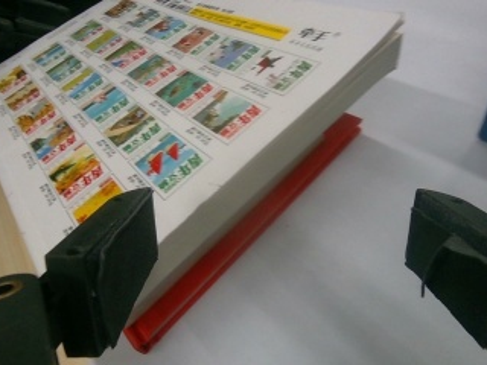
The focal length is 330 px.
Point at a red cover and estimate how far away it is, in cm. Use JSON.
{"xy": [145, 332], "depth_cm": 15.4}
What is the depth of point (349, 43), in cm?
17.9
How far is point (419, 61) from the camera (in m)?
0.23
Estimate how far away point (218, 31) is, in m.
0.22
